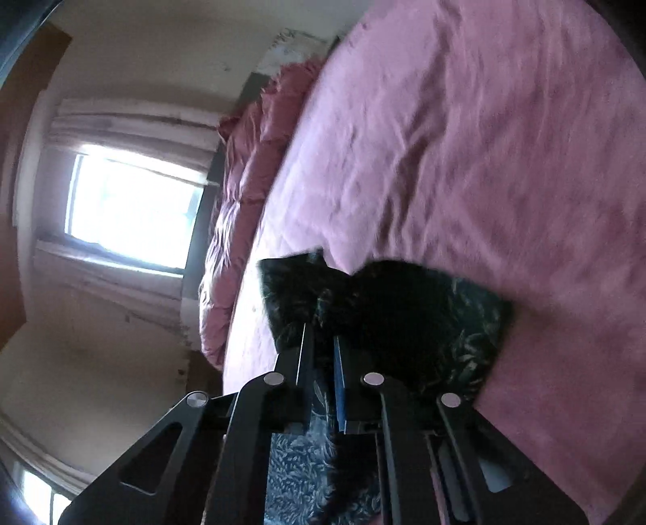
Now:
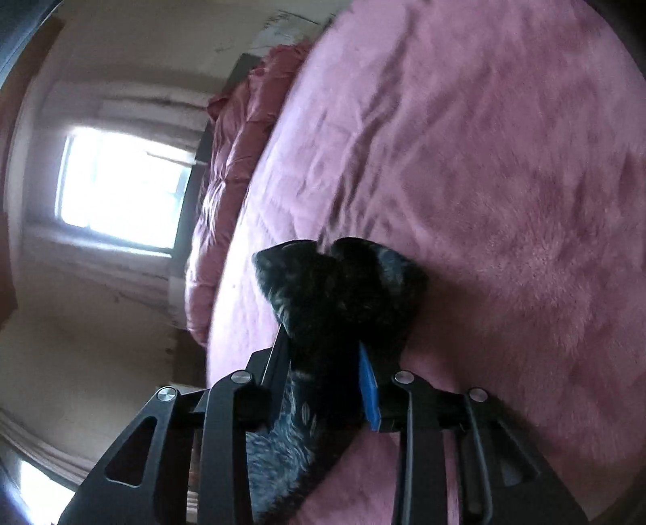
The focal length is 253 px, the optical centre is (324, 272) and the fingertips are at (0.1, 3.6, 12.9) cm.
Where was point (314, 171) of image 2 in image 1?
[350, 192]
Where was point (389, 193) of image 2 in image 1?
[449, 217]
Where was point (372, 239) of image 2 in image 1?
[433, 264]
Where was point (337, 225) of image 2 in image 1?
[387, 250]
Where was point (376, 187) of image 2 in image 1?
[432, 211]
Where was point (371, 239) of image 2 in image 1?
[430, 264]
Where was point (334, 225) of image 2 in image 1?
[383, 250]
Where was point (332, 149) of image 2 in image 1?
[371, 169]
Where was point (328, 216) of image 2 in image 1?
[375, 240]
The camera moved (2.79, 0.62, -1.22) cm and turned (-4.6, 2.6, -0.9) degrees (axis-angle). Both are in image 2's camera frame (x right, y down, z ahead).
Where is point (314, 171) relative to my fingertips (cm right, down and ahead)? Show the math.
Match in image 1: (350, 192)
Lens distortion: too large to triangulate
Depth by eye ≈ 26.5 cm
Right of the camera ≈ -1.1 cm
Down from the camera ≈ -11.3 cm
From the fingertips = (right, down, depth) − fingertips = (-1.1, -11.3, 26.5) − (0.1, 3.6, 12.9) = (-1.2, -14.9, 13.6) cm
Would closing now pinch that exact spot? no
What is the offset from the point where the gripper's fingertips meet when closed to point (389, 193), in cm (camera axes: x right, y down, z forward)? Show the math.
Match in image 1: (449, 217)
Lens distortion: too large to triangulate
Depth by eye ≈ 13.9 cm
Right of the camera ≈ 3.8 cm
Down from the camera ≈ -4.7 cm
From the fingertips = (right, down, depth) − fingertips = (3.8, -4.7, 13.9) − (0.1, 3.6, 12.9) = (3.7, -8.3, 1.0) cm
Would closing now pinch that exact spot? no
